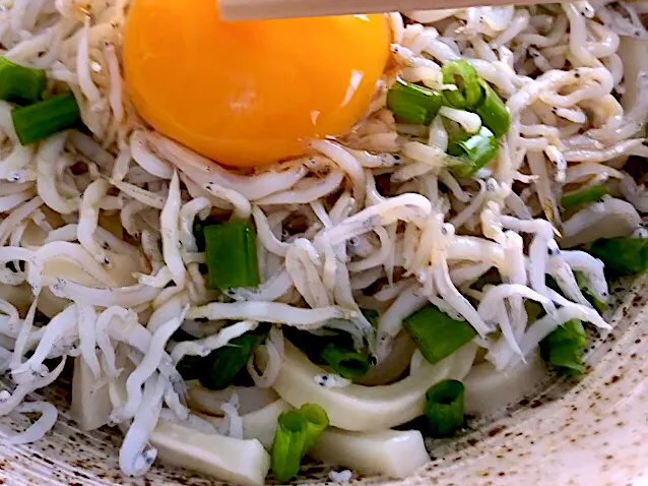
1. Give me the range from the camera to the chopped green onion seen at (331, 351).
0.217 meters
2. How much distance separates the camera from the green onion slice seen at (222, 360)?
0.217 meters
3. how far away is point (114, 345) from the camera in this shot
0.217 meters
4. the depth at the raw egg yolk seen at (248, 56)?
0.217 meters
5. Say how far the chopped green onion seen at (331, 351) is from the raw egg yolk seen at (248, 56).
0.045 meters
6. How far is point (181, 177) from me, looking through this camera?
0.222 meters
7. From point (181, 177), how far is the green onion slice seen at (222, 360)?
0.028 meters
